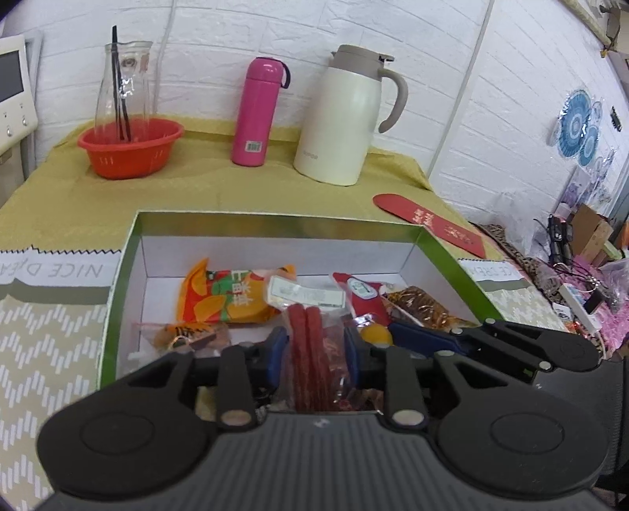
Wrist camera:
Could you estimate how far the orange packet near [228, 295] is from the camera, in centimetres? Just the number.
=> 22.1
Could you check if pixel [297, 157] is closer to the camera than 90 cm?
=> Yes
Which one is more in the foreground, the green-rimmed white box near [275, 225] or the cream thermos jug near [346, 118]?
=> green-rimmed white box
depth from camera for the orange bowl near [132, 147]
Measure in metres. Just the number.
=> 0.315
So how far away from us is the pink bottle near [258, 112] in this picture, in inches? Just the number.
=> 17.7
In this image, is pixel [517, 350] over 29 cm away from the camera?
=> No
